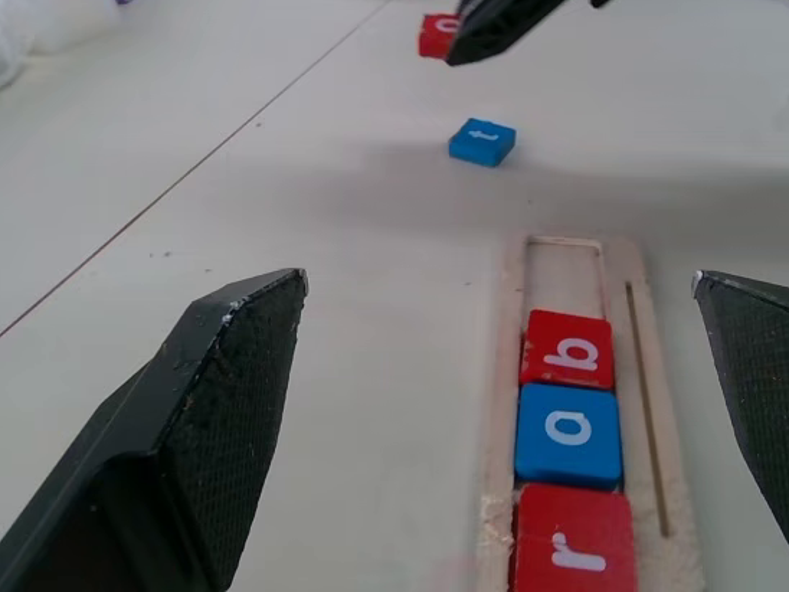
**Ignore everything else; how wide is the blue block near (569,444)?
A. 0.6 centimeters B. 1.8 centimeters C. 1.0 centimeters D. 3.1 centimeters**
D

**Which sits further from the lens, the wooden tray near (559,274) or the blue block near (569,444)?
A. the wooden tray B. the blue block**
A

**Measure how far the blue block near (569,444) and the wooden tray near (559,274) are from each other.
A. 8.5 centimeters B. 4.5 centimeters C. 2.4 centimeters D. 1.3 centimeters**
A

